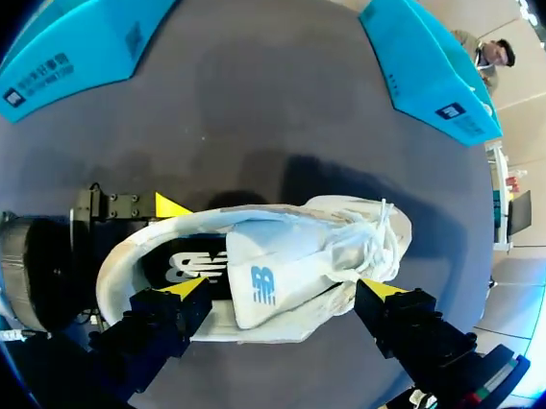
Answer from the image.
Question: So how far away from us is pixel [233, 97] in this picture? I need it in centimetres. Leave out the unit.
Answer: 21.0

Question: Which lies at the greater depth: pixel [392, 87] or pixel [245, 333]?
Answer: pixel [392, 87]

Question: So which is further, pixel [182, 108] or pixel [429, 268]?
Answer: pixel [429, 268]

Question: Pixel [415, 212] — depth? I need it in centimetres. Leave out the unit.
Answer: 26.8

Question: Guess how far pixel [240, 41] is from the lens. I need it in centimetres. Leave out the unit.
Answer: 21.8

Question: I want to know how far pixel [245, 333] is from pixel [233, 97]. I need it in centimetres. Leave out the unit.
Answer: 23.1

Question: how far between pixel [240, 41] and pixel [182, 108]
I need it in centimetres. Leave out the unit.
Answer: 13.9

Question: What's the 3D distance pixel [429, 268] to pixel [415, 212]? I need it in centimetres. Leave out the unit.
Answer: 11.5

